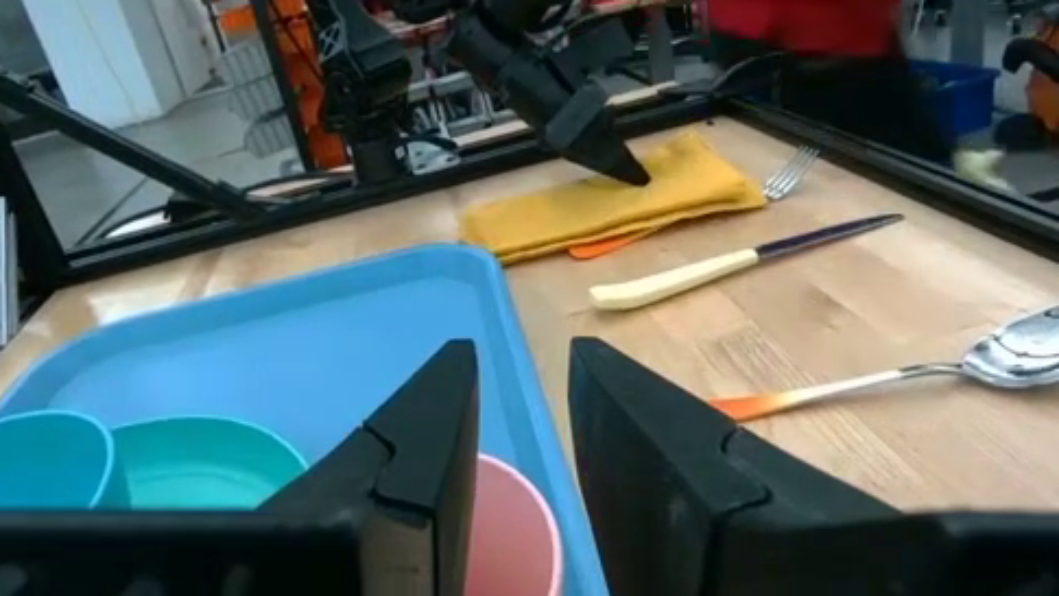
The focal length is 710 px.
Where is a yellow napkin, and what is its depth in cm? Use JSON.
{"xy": [586, 210], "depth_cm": 55.8}
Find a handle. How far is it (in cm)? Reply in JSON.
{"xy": [638, 293], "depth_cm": 42.3}
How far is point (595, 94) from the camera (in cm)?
55.8
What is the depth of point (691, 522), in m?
0.06
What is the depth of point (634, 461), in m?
0.08
